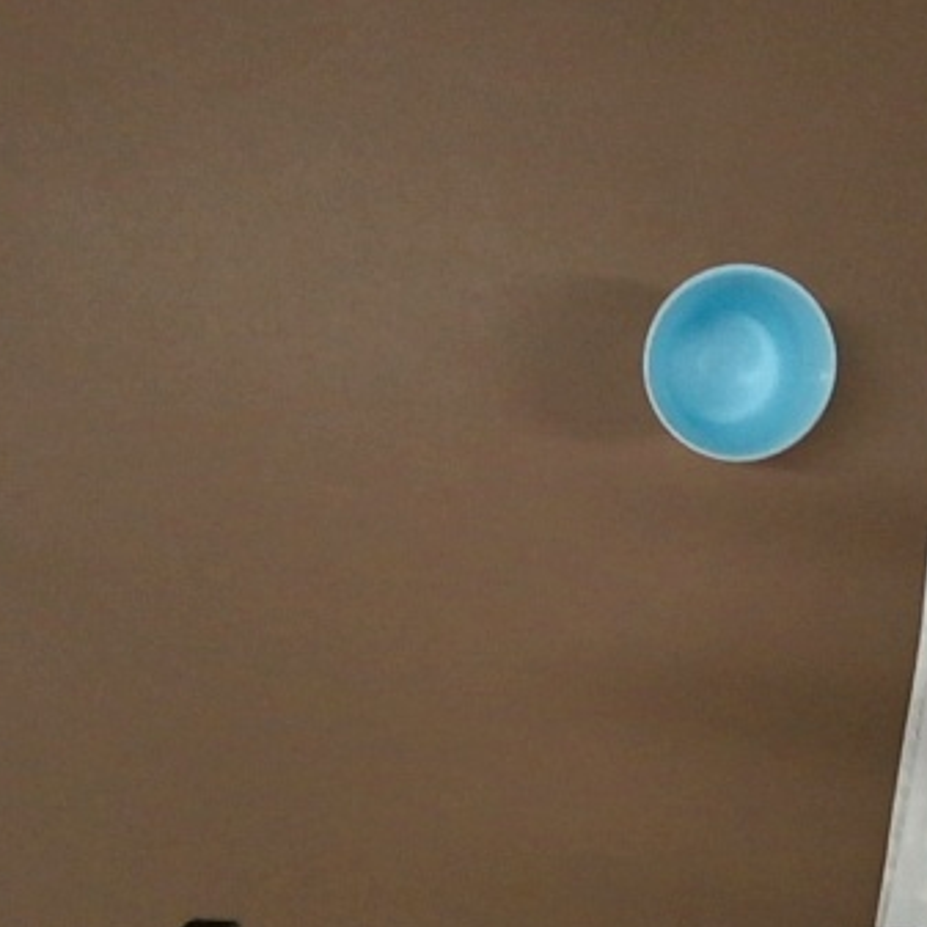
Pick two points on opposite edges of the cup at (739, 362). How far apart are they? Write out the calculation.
Real size ~ 8.3 cm
Edges: (647, 332), (832, 394)
Apparent size = sqrt((832 - 647)**2 + (394 - 332)**2) = 195 px
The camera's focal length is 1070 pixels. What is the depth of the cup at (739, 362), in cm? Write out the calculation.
Depth = focal length * real size / apparent size = 1070 * 8.3 / 195 = 45.5 cm
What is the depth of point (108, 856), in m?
0.555
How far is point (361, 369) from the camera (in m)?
0.511
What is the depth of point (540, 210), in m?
0.498
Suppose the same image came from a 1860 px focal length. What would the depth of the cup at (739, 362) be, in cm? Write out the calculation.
Depth = focal length * real size / apparent size = 1860 * 8.3 / 195 = 79.2 cm
